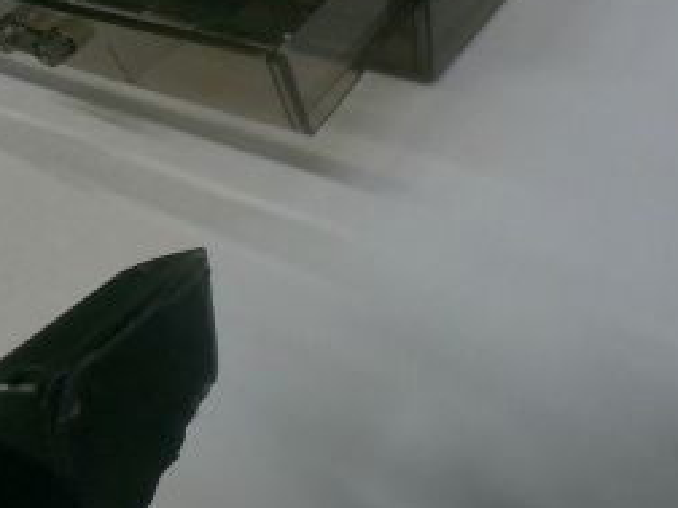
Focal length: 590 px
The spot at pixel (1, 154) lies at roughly 257 millimeters from the camera.
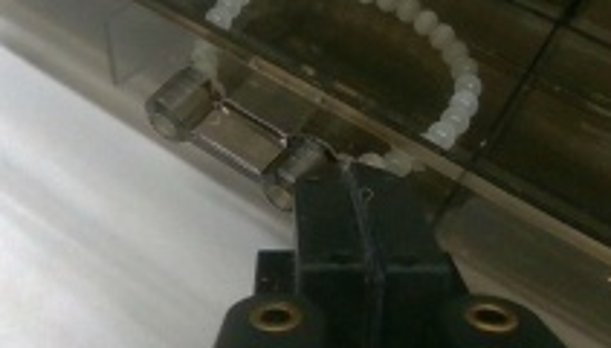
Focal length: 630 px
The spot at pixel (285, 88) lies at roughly 98 millimeters from the camera.
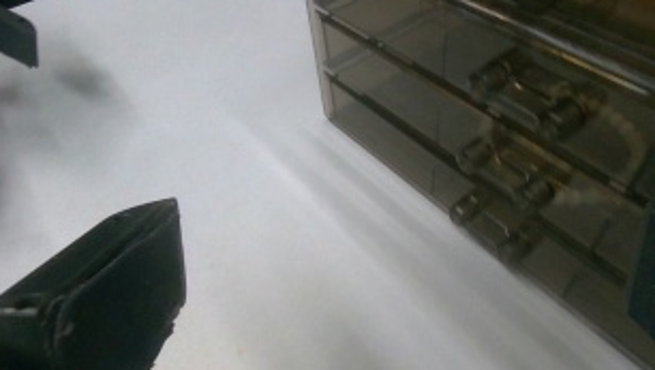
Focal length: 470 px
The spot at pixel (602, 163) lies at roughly 128 millimeters from the camera.
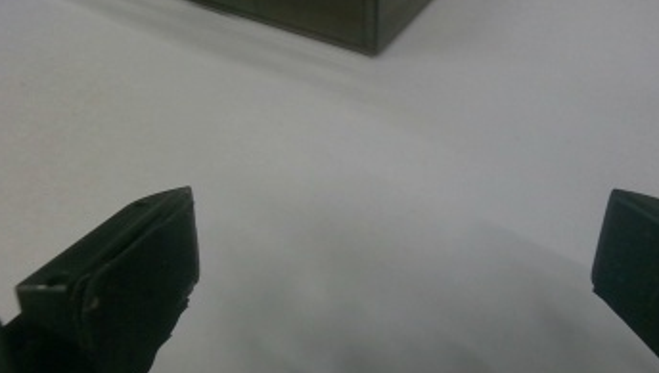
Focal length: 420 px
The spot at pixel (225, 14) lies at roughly 260 millimeters from the camera.
